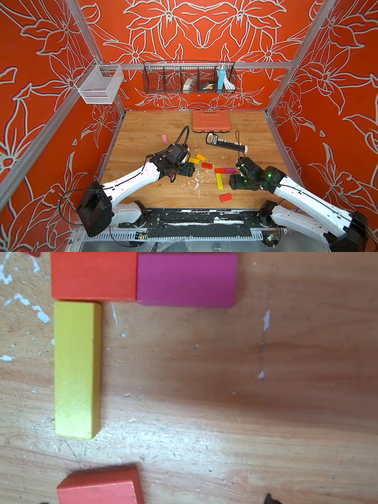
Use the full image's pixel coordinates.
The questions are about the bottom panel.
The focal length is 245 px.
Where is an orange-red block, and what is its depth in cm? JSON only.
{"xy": [93, 276], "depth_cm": 15.8}
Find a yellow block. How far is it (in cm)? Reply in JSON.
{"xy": [77, 369], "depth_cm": 16.9}
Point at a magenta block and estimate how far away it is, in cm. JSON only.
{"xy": [186, 279], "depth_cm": 15.0}
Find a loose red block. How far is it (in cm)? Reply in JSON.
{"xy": [99, 498], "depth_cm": 17.9}
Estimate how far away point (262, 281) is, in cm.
15.8
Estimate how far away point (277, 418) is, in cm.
16.7
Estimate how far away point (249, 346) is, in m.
0.164
